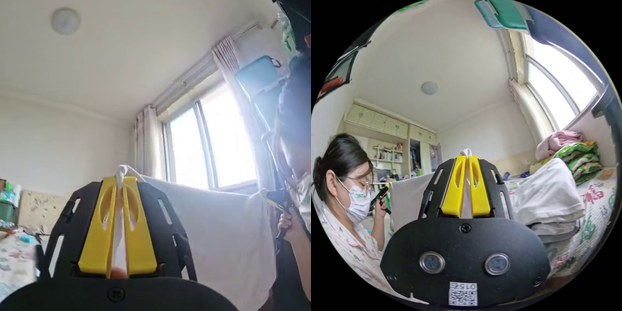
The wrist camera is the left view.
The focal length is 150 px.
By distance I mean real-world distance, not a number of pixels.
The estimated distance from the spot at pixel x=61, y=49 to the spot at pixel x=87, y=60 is 3 feet.
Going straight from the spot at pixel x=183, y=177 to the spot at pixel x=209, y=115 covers 7 feet.
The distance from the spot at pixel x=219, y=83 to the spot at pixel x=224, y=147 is 8 feet.
